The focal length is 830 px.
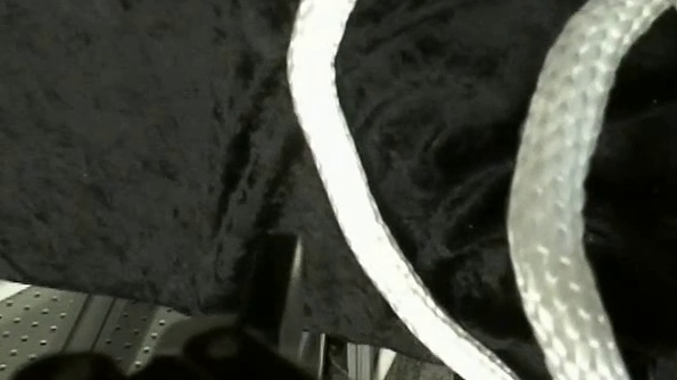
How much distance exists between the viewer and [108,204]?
0.305 meters

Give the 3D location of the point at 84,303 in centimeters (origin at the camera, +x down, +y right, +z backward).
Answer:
(12.7, -28.6, -96.4)

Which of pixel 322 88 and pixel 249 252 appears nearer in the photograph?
pixel 322 88

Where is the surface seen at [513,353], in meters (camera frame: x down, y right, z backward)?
(0.055, 0.059, -0.281)

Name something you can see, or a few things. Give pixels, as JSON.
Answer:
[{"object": "rope", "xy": [551, 188]}]

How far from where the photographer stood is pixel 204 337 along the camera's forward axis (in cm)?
11.8

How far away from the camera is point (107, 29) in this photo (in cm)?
26.3

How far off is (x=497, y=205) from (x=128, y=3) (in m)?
0.130

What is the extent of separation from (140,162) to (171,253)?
0.040 m

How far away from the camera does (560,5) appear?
22.3 centimetres

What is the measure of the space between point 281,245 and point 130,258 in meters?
0.182

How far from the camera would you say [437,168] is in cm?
25.9

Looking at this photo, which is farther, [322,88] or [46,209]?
[46,209]

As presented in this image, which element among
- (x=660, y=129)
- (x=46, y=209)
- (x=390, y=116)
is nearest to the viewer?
(x=660, y=129)

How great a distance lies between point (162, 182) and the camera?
11.57 inches

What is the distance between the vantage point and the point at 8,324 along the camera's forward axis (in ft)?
3.690

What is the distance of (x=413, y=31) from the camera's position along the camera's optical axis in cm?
23.8

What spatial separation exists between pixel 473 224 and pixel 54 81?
0.146 metres
